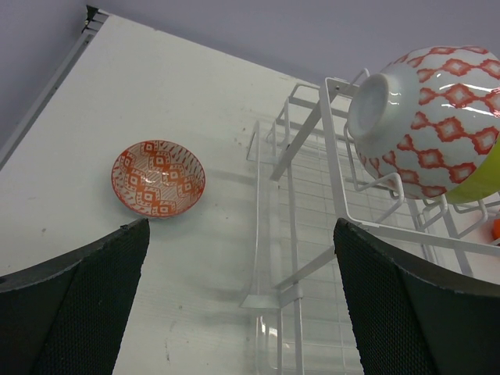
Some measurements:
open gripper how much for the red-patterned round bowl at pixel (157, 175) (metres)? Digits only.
0.117

